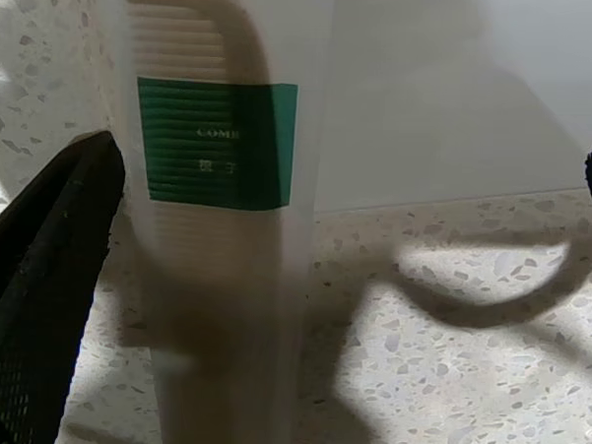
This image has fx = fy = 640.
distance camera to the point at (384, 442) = 202 mm.
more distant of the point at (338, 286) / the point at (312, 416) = The point at (312, 416).
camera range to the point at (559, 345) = 173 mm.
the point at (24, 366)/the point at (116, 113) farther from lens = The point at (116, 113).
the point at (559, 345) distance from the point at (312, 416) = 73 mm.
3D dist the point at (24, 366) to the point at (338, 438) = 132 mm.
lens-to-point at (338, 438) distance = 200 mm.
